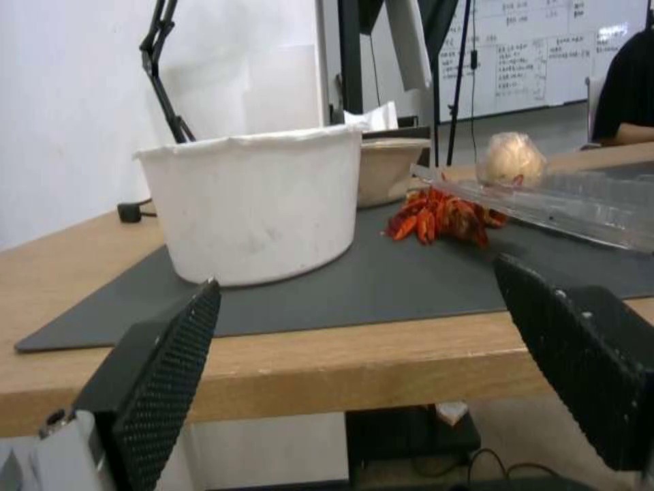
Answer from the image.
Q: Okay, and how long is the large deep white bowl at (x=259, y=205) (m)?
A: 0.181
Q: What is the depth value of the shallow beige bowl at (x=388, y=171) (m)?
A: 0.471
